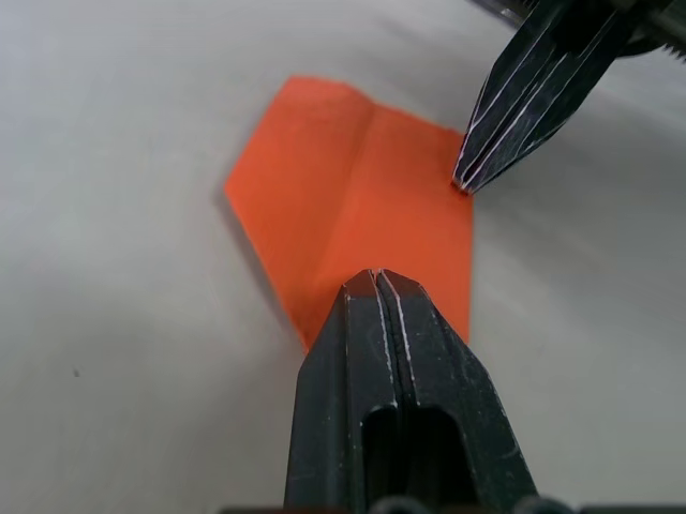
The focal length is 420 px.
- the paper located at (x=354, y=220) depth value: 11 centimeters
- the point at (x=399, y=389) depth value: 6 centimeters
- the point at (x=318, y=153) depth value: 13 centimeters
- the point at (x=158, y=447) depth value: 8 centimeters
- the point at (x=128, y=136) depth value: 12 centimeters
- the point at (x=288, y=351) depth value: 9 centimeters
